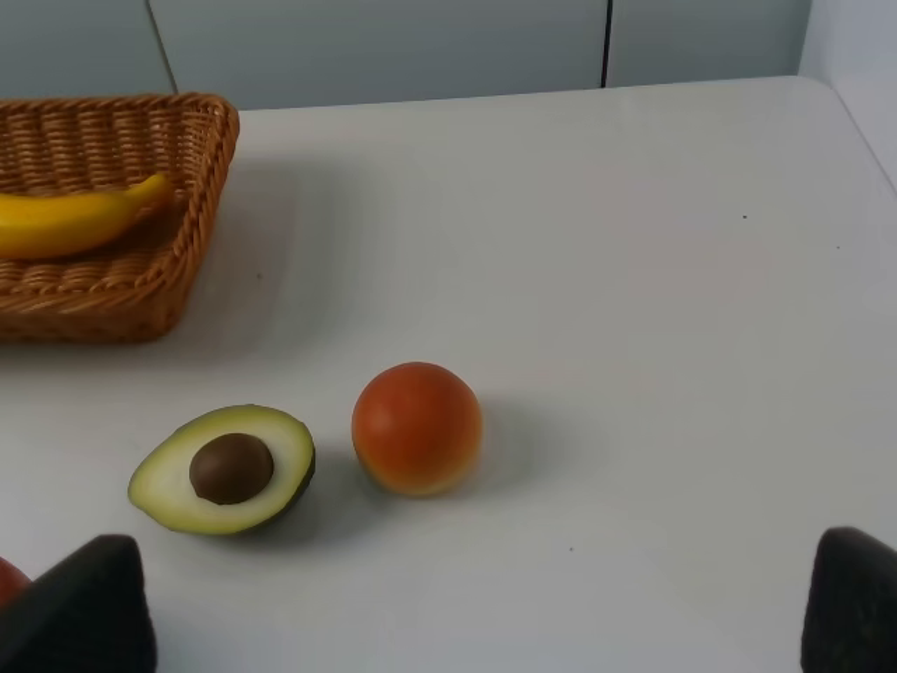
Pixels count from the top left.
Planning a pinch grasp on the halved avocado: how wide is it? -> 3 inches
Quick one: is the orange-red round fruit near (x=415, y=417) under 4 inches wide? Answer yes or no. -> yes
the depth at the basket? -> 17 inches
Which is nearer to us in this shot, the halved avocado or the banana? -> the halved avocado
